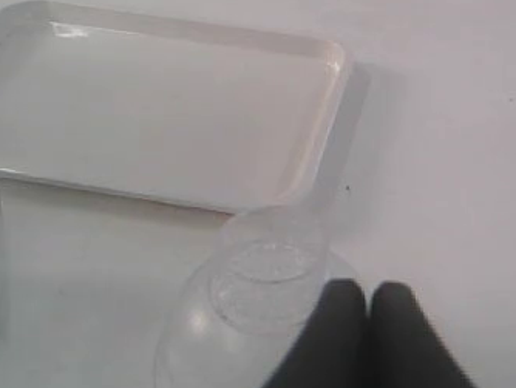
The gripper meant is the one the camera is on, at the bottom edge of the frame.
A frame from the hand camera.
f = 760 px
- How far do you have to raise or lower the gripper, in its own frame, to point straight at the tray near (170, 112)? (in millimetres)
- down: 60mm
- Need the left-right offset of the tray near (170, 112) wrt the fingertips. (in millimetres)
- left: 111mm
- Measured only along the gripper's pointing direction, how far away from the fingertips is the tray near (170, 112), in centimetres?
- 33.8cm
